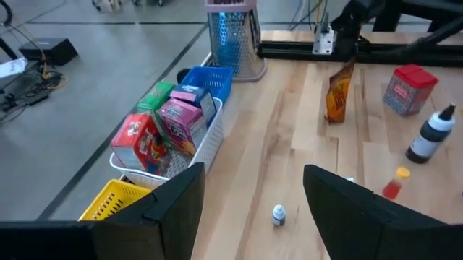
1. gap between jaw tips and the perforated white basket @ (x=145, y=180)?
around 310 millimeters
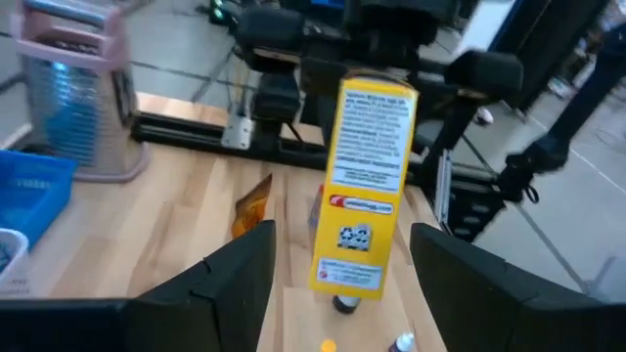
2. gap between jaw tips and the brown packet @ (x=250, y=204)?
around 316 millimeters
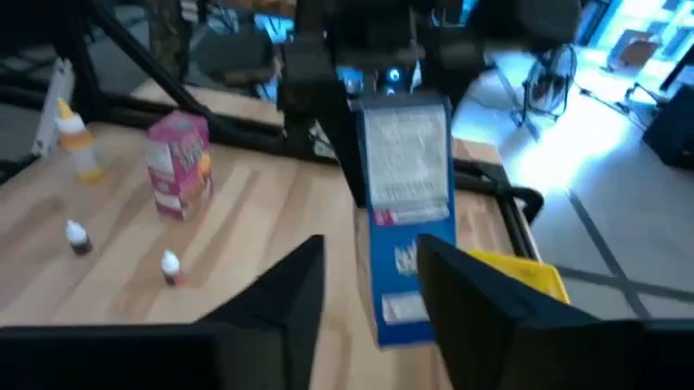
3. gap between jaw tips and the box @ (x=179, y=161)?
around 386 millimeters
